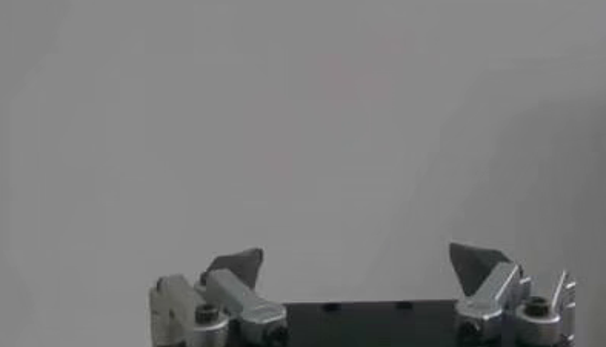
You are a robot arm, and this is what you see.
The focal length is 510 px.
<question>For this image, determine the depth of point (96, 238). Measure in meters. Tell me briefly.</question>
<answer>Its depth is about 0.476 meters.</answer>
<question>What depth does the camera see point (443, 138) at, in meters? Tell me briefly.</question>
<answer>Somewhere near 0.508 meters.</answer>
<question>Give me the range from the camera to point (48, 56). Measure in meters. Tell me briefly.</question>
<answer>0.453 meters or so.</answer>
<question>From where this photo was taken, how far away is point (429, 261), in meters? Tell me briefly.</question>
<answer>Roughly 0.514 meters.</answer>
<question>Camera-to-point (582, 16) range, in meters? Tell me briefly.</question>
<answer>Estimated at 0.520 meters.</answer>
